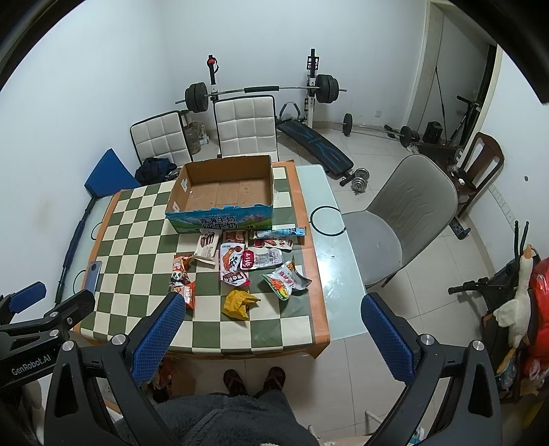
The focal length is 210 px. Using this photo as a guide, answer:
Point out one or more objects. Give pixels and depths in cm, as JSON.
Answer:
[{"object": "phone", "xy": [93, 274], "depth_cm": 58.3}, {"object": "open cardboard box", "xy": [222, 194], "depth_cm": 77.3}, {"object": "yellow bag", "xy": [238, 304], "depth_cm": 50.5}, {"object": "grey chair", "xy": [405, 213], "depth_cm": 88.5}, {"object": "checkered table", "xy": [137, 233], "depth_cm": 69.2}, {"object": "red-and-white pouch", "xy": [233, 264], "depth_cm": 60.6}]

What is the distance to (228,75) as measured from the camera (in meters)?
1.771

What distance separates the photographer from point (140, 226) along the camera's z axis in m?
0.711

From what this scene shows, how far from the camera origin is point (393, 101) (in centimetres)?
204.8

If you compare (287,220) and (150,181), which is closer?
(287,220)

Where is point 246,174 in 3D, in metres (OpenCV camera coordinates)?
(-0.100, -0.222, 0.788)

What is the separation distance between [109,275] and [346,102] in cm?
275.9

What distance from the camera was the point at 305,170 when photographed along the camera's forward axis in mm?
850

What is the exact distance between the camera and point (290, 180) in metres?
0.810

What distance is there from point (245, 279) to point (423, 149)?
283.9cm

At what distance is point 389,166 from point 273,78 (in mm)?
1591

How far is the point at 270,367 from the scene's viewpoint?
1033 millimetres

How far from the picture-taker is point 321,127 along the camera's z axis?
7.953 feet

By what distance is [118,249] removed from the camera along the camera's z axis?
2.142 feet

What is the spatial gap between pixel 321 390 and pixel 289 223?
965 mm

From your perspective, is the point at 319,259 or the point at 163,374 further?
the point at 163,374

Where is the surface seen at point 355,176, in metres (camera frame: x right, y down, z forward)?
(0.770, -0.519, 1.804)
